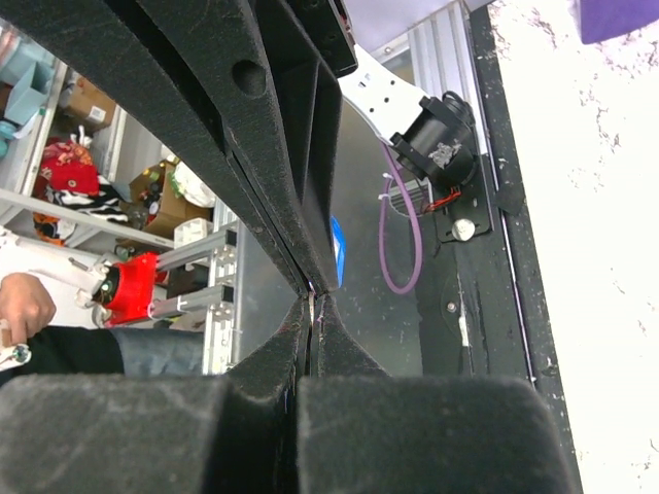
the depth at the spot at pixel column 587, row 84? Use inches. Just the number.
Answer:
18.7
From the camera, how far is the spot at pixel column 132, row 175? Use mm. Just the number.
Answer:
2295
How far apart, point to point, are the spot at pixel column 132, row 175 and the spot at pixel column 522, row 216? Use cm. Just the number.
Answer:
230.1
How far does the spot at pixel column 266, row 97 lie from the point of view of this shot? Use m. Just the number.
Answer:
0.100
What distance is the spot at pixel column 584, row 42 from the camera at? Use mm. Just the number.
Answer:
488
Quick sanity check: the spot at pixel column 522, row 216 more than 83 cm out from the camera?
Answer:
nope
